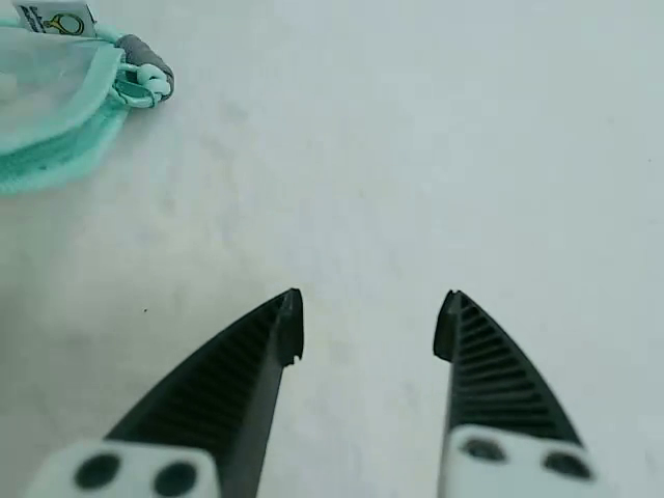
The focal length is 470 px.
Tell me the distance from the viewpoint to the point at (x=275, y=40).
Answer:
27.2 centimetres or so.
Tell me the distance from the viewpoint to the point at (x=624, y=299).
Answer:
25.3 centimetres or so.
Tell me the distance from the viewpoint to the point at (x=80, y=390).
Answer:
17.9 centimetres or so.
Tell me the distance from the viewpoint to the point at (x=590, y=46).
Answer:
33.8 centimetres or so.
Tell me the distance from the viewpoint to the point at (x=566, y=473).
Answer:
7.3 centimetres or so.
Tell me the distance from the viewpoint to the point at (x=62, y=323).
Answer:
18.7 centimetres or so.
